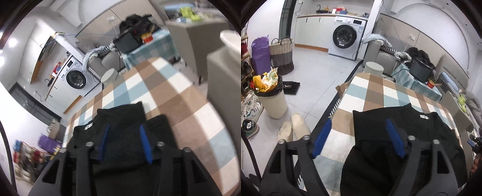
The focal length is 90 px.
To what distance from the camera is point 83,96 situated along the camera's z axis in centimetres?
247.5

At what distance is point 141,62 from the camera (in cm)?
82.8

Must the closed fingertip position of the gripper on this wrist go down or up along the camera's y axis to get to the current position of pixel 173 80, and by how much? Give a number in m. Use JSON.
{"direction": "up", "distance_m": 0.105}

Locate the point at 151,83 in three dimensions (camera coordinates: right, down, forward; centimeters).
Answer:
(9.0, -6.7, 29.2)

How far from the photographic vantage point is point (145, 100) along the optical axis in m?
0.266

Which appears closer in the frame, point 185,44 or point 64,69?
point 185,44

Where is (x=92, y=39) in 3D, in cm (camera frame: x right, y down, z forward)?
(-83.0, -168.2, 191.5)

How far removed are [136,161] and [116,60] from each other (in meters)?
1.663

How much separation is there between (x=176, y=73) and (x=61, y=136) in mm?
1935

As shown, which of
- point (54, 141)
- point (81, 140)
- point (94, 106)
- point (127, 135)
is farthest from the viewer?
point (54, 141)

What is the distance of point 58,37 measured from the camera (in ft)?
4.087

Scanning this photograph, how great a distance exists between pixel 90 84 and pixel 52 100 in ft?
5.434

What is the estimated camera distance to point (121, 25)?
1450mm

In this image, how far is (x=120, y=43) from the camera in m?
0.768

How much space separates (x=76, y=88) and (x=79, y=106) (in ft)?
1.709

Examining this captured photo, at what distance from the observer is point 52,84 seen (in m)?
2.081

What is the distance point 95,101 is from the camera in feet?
1.596

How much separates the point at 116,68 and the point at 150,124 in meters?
1.625

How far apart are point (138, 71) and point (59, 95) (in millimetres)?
2916

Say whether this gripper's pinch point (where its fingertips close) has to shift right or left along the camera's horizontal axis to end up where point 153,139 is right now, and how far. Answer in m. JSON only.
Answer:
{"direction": "right", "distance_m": 0.028}

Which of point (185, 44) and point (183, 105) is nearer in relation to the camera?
point (183, 105)

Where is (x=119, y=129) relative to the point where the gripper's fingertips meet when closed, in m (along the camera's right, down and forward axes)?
(-0.014, 0.039, 0.128)

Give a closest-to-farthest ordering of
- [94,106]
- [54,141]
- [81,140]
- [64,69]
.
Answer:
[81,140] → [94,106] → [54,141] → [64,69]

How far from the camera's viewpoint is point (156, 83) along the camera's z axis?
0.276 meters

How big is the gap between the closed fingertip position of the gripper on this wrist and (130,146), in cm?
10.2

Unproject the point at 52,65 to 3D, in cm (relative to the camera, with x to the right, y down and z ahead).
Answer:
(-224.5, -119.1, 203.6)

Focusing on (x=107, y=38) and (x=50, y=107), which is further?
(x=50, y=107)
